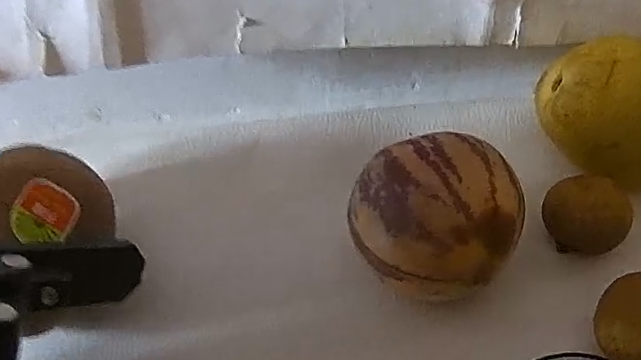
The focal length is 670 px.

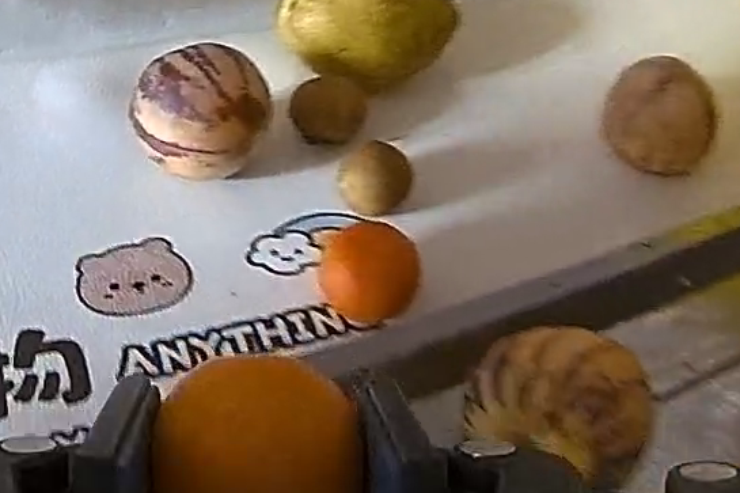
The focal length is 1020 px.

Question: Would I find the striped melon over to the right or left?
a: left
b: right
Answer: b

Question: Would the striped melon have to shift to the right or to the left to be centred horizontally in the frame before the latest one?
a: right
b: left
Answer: b

